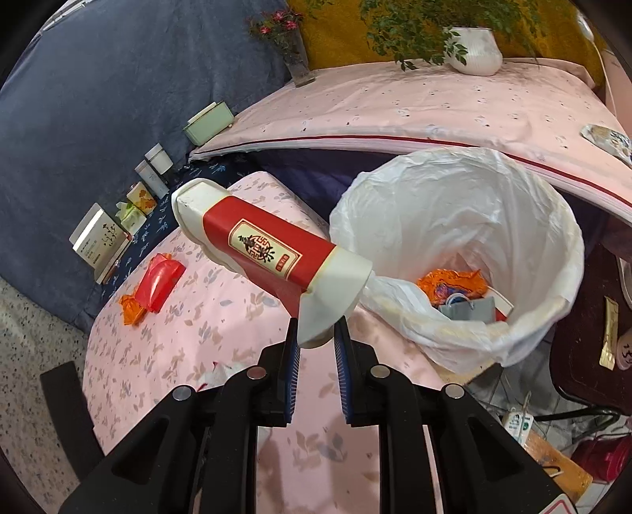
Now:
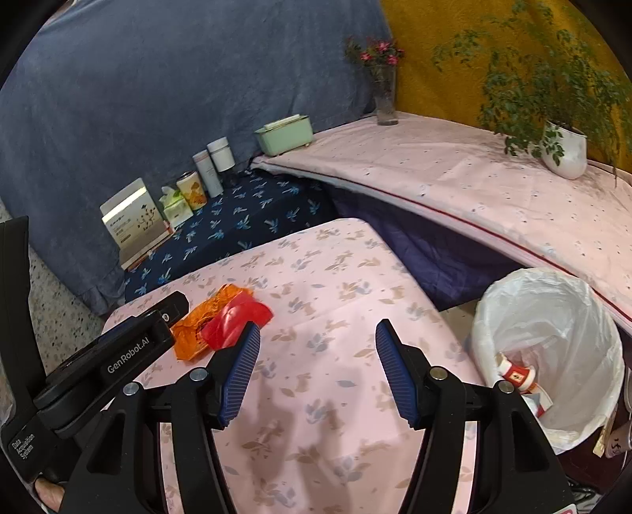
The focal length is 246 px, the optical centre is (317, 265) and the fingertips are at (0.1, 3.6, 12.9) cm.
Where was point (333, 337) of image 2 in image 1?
[221, 268]
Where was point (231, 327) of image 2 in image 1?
[157, 288]
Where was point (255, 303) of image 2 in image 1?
[173, 263]
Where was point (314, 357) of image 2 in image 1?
[207, 288]
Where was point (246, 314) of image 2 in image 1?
[168, 274]
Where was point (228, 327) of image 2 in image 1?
[155, 288]
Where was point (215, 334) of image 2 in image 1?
[146, 296]
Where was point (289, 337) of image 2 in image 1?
[193, 279]
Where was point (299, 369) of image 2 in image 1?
[197, 301]
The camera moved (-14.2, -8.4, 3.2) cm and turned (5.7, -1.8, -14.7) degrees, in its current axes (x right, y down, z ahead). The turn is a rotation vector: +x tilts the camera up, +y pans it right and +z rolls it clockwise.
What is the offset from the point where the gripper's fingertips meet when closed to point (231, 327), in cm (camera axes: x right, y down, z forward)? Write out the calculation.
Match in image 1: (157, 288)
Lens distortion: too large to triangulate
Depth ≈ 30.2 cm
Right of the camera ≈ -11.4 cm
Down from the camera ≈ 8.1 cm
Offset = (right, down, depth) - fingertips = (-11.4, 8.1, 30.2) - (0.1, 3.6, 12.9) = (-11.5, 4.5, 17.3) cm
Would the fingertips close on that exact spot? no
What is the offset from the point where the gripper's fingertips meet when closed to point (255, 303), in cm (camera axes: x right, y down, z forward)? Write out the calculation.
Match in image 1: (173, 263)
Lens distortion: too large to triangulate
Depth ≈ 32.2 cm
Right of the camera ≈ -8.4 cm
Down from the camera ≈ 5.1 cm
Offset = (right, down, depth) - fingertips = (-8.4, 5.1, 32.2) - (0.1, 3.6, 12.9) = (-8.5, 1.5, 19.3) cm
Would the fingertips close on that exact spot? no
